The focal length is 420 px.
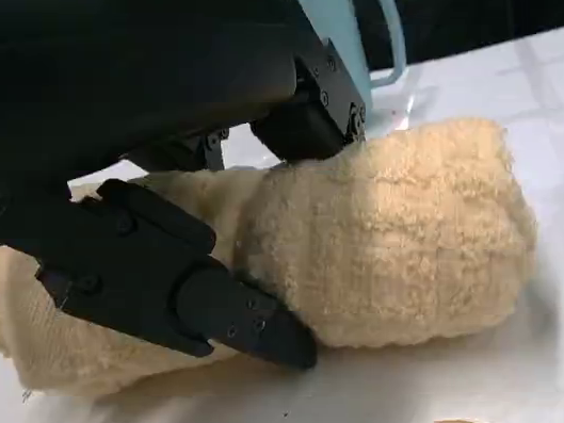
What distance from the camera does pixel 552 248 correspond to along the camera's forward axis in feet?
0.453

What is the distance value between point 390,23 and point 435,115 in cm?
6.7

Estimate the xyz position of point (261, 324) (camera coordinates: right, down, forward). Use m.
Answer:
(-0.005, 0.028, 0.106)

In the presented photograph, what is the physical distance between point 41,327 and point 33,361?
1.1cm

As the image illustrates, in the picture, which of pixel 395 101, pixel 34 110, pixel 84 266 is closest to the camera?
pixel 34 110

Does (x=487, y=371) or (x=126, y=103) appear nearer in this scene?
(x=126, y=103)

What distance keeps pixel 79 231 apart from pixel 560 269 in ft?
0.449

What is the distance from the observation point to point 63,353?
127 millimetres

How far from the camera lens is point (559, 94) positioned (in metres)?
0.238

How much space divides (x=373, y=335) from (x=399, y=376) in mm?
16

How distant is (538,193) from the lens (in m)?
0.167

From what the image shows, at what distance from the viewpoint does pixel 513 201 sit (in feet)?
0.338

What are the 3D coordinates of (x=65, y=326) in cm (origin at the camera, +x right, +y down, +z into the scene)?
(-6.3, 3.4, 12.5)

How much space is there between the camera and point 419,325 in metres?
0.110

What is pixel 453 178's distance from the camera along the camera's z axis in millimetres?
106

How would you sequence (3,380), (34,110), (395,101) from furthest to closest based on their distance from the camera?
1. (395,101)
2. (3,380)
3. (34,110)

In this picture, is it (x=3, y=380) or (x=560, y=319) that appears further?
(x=3, y=380)

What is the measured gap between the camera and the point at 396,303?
10.9 cm

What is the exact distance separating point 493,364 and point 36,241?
0.369 ft

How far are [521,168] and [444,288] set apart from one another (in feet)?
0.372

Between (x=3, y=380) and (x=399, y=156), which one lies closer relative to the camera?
(x=399, y=156)

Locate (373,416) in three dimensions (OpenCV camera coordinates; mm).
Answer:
(25, 56, 113)

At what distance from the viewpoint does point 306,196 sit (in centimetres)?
11.8
